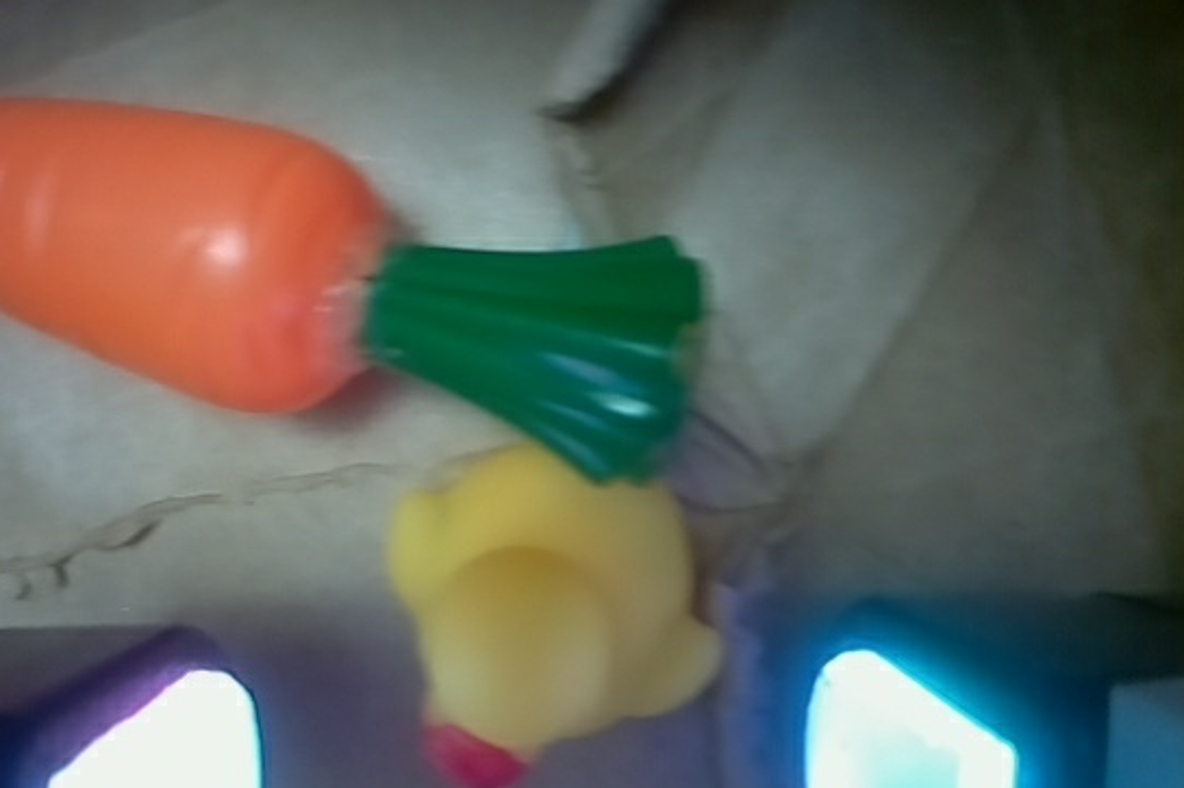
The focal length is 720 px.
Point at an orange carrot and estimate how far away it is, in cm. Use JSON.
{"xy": [196, 248], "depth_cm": 6.6}
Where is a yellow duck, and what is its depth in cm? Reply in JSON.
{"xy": [539, 578], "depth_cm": 6.5}
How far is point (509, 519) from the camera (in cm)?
7.0
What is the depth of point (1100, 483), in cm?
7.6
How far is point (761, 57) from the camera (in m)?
0.079
